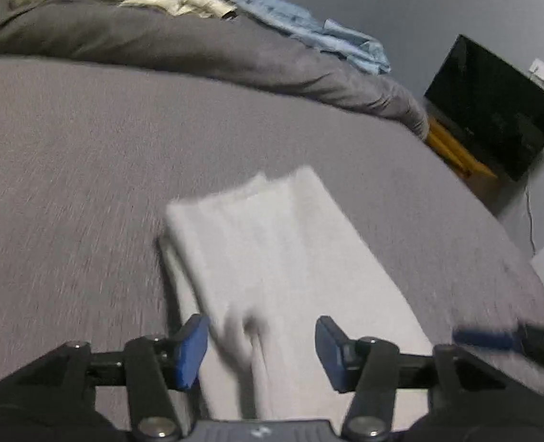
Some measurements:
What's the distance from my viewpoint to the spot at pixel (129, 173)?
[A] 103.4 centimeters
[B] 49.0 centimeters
B

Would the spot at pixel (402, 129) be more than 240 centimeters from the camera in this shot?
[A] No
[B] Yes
A

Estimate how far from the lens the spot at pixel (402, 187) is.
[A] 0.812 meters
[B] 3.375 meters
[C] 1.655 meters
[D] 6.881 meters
A

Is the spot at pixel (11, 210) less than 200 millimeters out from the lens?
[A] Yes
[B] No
B

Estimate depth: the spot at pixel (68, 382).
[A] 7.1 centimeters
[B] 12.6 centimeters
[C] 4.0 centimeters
A

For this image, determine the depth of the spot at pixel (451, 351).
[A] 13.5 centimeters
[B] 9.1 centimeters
B

